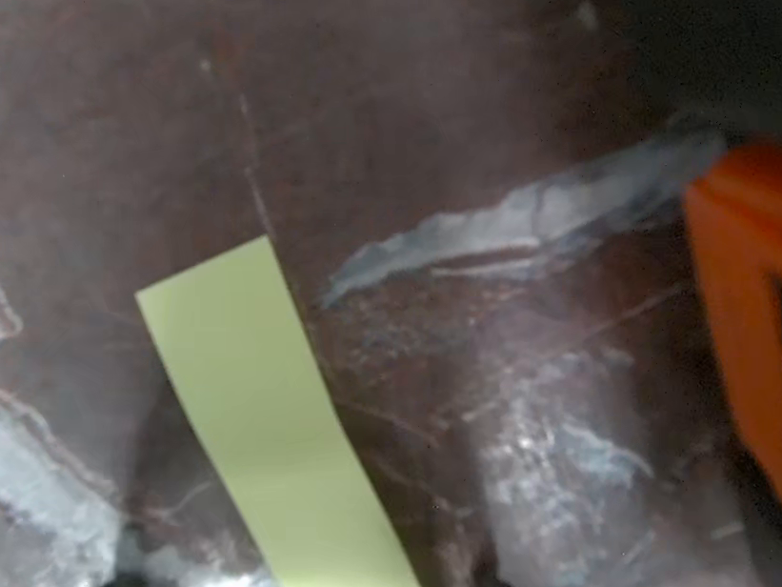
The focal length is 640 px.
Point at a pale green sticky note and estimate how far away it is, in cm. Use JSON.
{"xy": [224, 323], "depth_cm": 8.6}
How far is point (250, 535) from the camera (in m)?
0.094
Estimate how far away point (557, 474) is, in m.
0.091
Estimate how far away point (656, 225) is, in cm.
8.2
